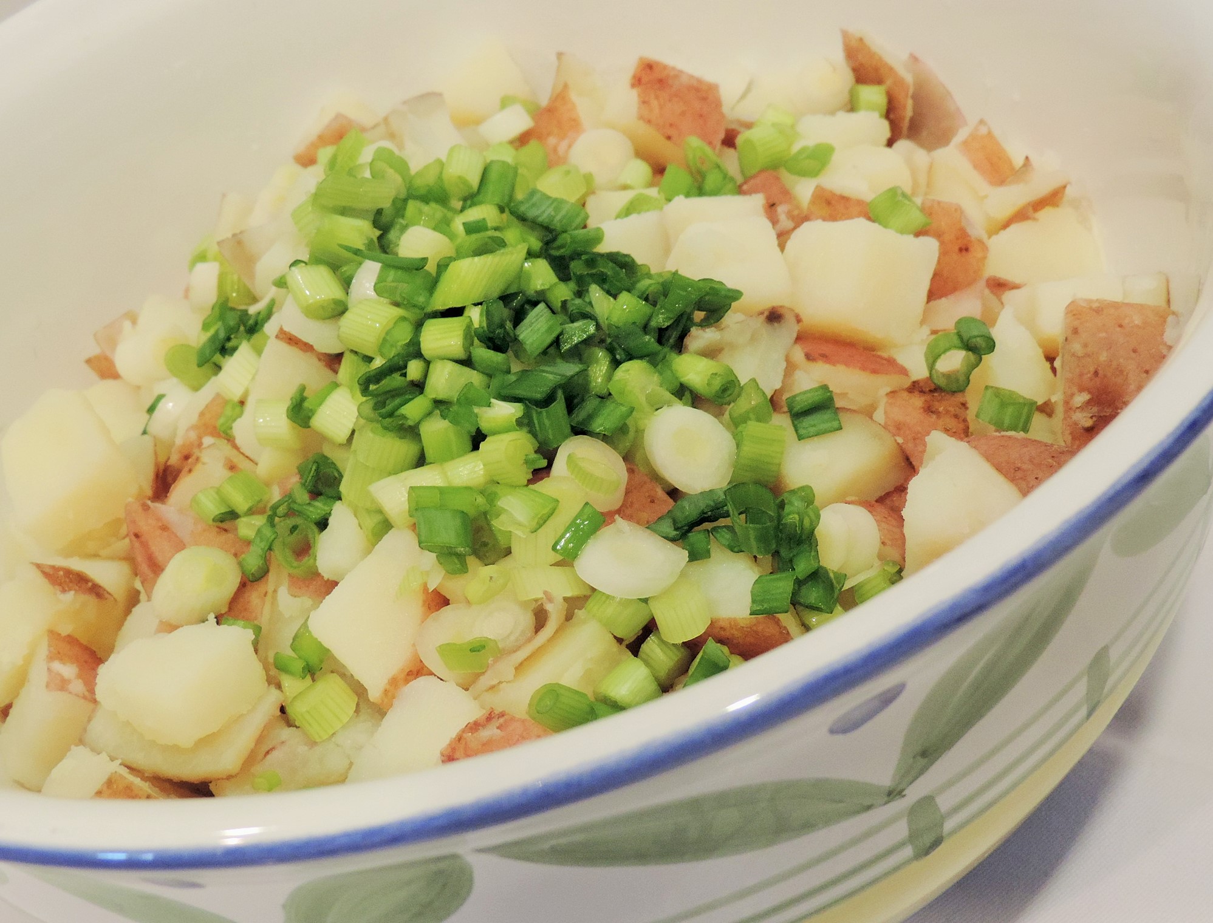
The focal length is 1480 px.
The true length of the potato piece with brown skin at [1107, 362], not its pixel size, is 2.4 centimeters.
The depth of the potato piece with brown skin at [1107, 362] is 22.9 centimeters.
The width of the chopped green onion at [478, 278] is 0.8 centimeters.
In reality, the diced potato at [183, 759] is 2.3 centimeters wide.
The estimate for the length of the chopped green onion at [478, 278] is 1.8 centimeters.
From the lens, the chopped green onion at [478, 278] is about 25.1 centimeters away.
